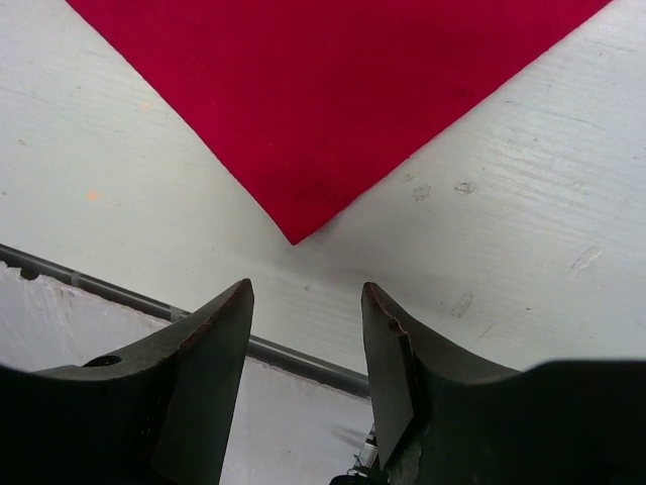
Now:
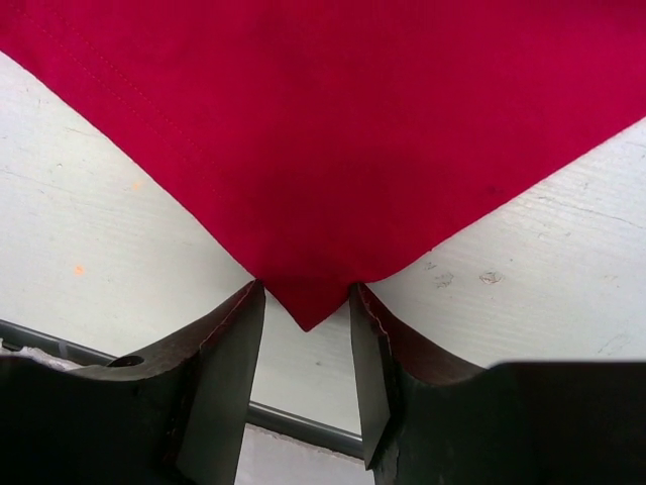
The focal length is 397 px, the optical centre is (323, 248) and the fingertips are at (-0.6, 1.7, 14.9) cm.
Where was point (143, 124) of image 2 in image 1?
[154, 44]
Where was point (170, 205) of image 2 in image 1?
[176, 123]
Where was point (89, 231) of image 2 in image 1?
[102, 155]
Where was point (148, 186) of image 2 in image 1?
[157, 105]
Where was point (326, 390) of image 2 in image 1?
[315, 318]
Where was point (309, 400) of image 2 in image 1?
[298, 328]
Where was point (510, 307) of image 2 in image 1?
[485, 220]
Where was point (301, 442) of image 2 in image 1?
[290, 373]
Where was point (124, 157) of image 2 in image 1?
[137, 76]
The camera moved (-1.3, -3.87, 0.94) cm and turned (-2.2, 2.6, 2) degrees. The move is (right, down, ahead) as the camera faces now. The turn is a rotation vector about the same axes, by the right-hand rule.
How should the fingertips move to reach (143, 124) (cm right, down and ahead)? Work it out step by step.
Same point in image 1: (154, 44)
Lens distortion: small
Without the rotation = (154, 44) rotated by (2.2, -2.6, -2) degrees = (121, 26)
Parallax in y = 26 - 124 = -98 px
Pixels from centre = 26 - 248 = -222 px
Depth = (focal length · move down - pixels from centre · move ahead) / parallax = (397 · (-3.87) - (-222) · 0.94) / (-98) = (-1536.39 - (-208.68)) / (-98) = -1327.71 / (-98) = 13.5 cm
Right of the camera = (x - centre x) · depth / focal length = (143 - 323) · 13.5 / 397 = -6.1 cm
Down from the camera = (y - centre y) · depth / focal length = (124 - 248) · 13.5 / 397 = -4.2 cm
From the fingertips = (right, down, depth) - fingertips = (-6.1, -4.2, 13.5) - (-0.6, 1.7, 14.9) = (-5.5, -5.9, -1.4) cm
Between the fingers? no
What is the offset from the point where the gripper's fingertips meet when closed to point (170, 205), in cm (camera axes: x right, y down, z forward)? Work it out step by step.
Same point in image 1: (176, 123)
Lens distortion: small
Without the rotation = (176, 123) rotated by (2.2, -2.6, -2) degrees = (148, 109)
Parallax in y = 109 - 205 = -96 px
Pixels from centre = 109 - 248 = -139 px
Depth = (focal length · move down - pixels from centre · move ahead) / parallax = (397 · (-3.87) - (-139) · 0.94) / (-96) = (-1536.39 - (-130.66)) / (-96) = -1405.73 / (-96) = 14.6 cm
Right of the camera = (x - centre x) · depth / focal length = (170 - 323) · 14.6 / 397 = -5.6 cm
Down from the camera = (y - centre y) · depth / focal length = (205 - 248) · 14.6 / 397 = -1.6 cm
From the fingertips = (right, down, depth) - fingertips = (-5.6, -1.6, 14.6) - (-0.6, 1.7, 14.9) = (-5.0, -3.3, -0.3) cm
Between the fingers? no
